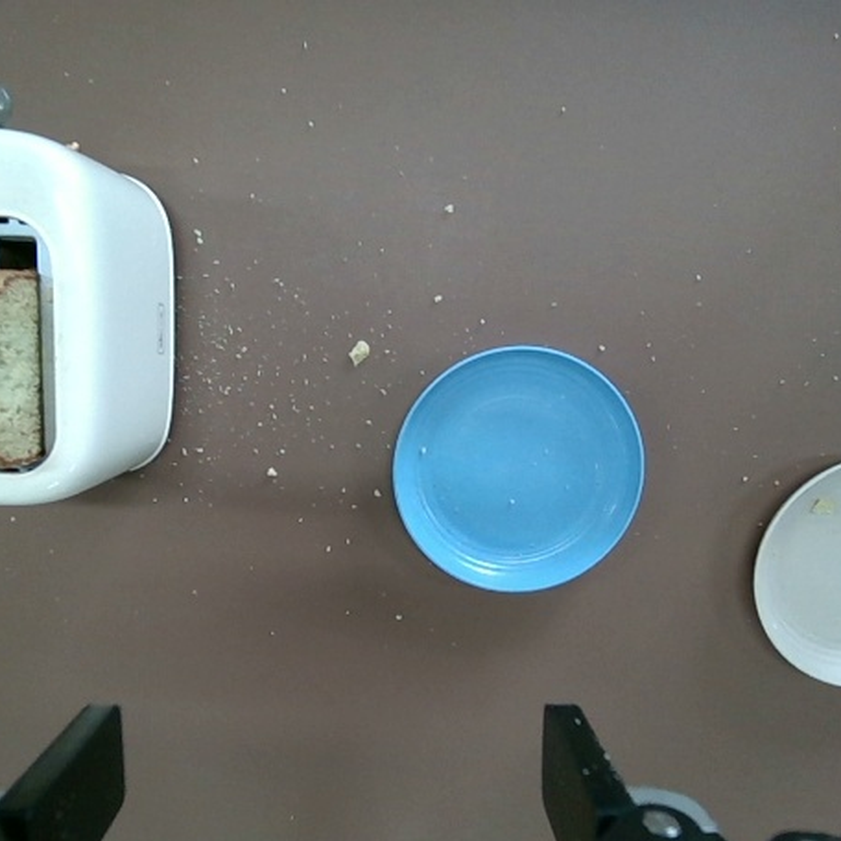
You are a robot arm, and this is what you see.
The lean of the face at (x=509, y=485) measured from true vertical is 90 degrees.
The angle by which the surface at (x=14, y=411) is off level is 90 degrees.
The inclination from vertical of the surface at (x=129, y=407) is 1 degree.
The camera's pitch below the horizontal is 83 degrees.
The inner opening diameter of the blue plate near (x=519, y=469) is 18.5 centimeters.
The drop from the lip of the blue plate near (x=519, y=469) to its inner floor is 1.8 centimeters.
